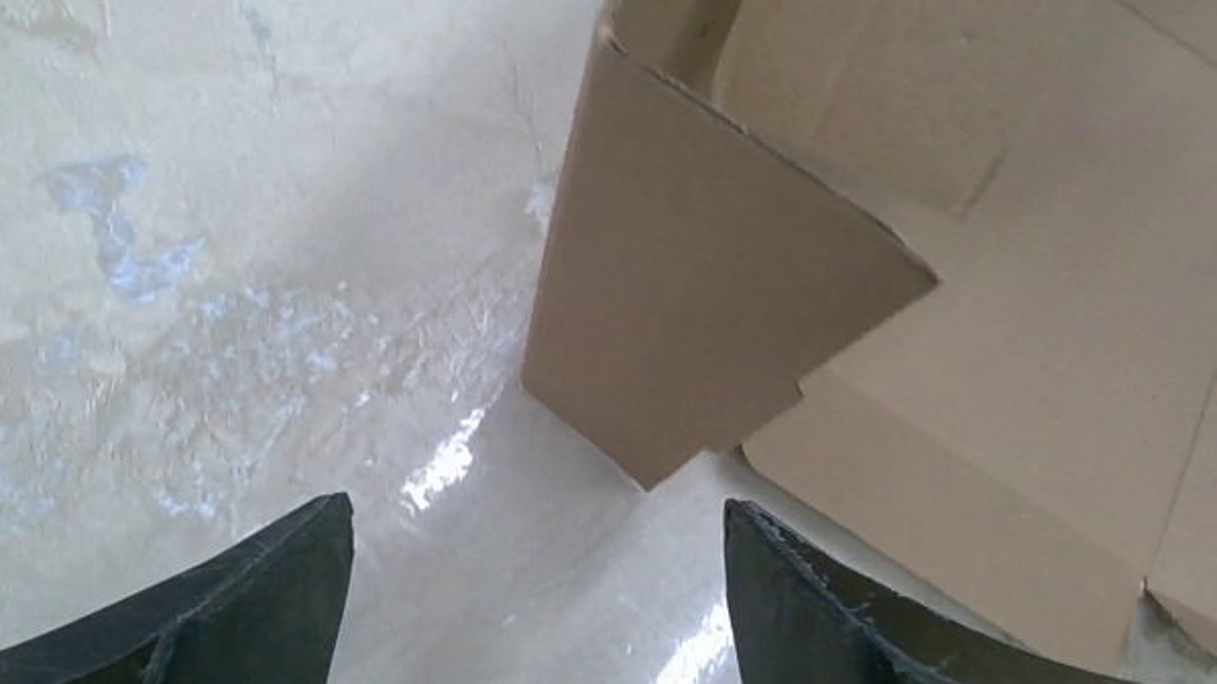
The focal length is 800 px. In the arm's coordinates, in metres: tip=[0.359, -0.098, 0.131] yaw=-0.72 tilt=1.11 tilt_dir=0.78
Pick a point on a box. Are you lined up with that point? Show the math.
Box: at (979, 387)
Going straight down, the gripper lands at: (498, 553)
Gap right in the picture: about 0.186 m
Gap up in the picture: about 0.066 m
Picture right, in the arm's axes = (cos(yaw), sin(yaw)) = (cos(-0.72), sin(-0.72)) = (0.752, -0.659)
Picture up, in the arm's axes = (-sin(yaw), cos(yaw)) = (0.659, 0.752)
Move = gap right * picture right + gap up * picture up = 0.186 * (0.752, -0.659) + 0.066 * (0.659, 0.752) = (0.183, -0.073) m
Target = tip + move = (0.359, -0.098) + (0.183, -0.073) = (0.542, -0.171) m
Distance to move = sqrt(0.183^2 + (-0.073)^2) = 0.197 m
Lined up (within 0.02 m)? 0.197 >= 0.02, so no
